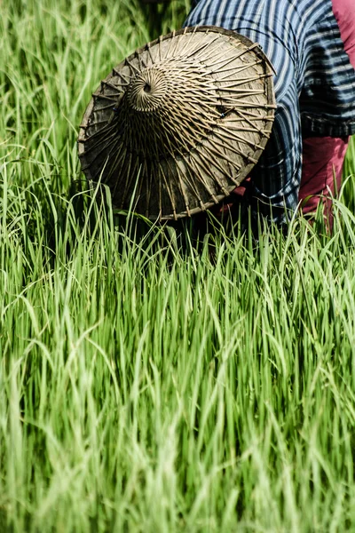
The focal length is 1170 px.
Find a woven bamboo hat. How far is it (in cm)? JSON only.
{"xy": [179, 123], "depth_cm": 259.4}
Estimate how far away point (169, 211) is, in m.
2.70
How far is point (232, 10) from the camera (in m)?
2.80
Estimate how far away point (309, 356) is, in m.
2.40
